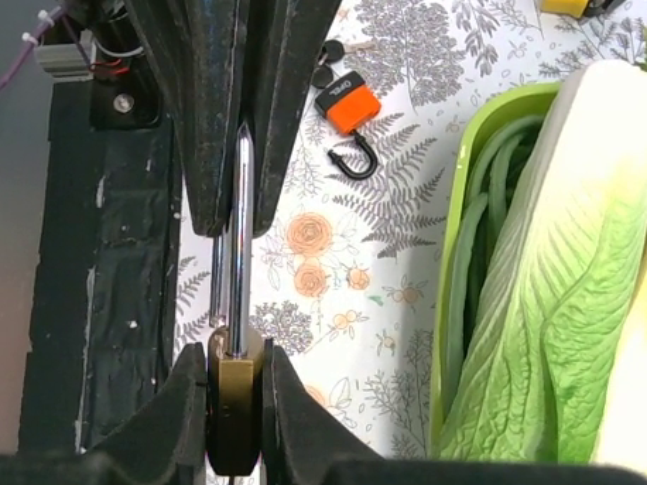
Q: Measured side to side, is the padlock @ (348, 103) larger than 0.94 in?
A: Yes
